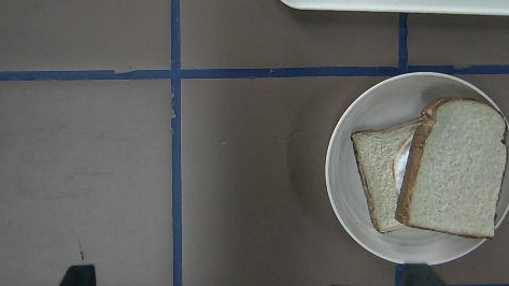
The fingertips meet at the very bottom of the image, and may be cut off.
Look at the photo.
Operator: Would the hand remain short of the plate at column 397, row 101 following a 20 centimetres forward move along its axis?
Robot: Yes.
Operator: What is the remaining forward travel for the fingers to reach the bread at column 456, row 158 (cm)? Roughly is fine.
Robot: 32
Operator: How should I move — left/right, up/down — so the gripper aims at the plate at column 397, row 101 (cm)? Roughly is fine.
Robot: right by 19, up by 1
